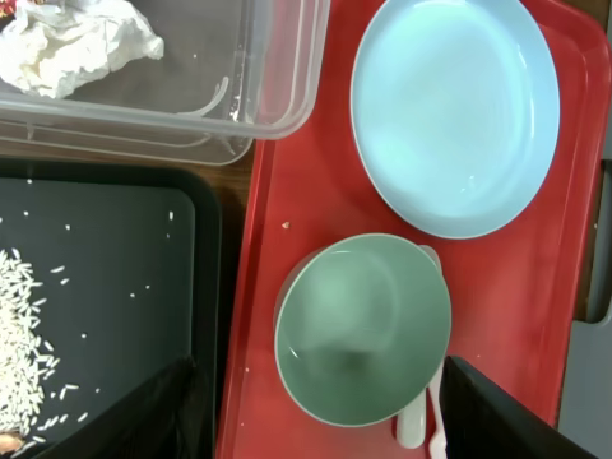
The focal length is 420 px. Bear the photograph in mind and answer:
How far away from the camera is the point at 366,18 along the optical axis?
27.7 centimetres

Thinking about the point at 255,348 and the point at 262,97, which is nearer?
the point at 262,97

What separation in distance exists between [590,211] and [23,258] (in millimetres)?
420

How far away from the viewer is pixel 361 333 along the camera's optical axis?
296 millimetres

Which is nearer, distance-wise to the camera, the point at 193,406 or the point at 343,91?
the point at 193,406

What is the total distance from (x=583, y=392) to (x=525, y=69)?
0.288 m

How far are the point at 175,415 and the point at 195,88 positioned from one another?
20.6 cm

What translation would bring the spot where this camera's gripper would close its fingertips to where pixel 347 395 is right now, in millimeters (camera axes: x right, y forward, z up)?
(25, 181, -78)

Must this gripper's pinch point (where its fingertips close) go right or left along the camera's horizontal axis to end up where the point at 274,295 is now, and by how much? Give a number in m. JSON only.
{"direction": "left", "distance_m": 0.023}

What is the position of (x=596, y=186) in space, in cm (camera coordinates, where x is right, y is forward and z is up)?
(25.5, 35.0, 3.8)

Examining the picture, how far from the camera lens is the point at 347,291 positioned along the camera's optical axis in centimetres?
28.9

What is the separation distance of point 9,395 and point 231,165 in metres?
0.175

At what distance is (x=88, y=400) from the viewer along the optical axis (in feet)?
0.792

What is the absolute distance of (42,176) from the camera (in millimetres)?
223

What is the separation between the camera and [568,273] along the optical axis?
1.158ft

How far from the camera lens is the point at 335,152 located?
0.278 metres

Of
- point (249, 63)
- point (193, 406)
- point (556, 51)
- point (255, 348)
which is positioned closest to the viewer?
point (193, 406)

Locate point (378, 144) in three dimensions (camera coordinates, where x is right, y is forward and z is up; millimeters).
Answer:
(51, 287, 59)

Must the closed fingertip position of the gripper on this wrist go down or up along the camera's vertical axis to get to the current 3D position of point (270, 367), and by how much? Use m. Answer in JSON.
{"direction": "down", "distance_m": 0.058}

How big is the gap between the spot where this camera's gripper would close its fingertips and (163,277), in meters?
0.177

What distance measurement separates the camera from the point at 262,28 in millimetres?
248

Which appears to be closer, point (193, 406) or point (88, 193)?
point (193, 406)

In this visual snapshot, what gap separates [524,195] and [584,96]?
0.118 m

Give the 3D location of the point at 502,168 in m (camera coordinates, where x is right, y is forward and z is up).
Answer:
(0.159, 0.325, 0.049)

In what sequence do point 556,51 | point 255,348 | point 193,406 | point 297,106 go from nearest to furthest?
point 193,406
point 297,106
point 255,348
point 556,51

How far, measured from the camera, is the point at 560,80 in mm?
341

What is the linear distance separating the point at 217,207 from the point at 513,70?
252 mm
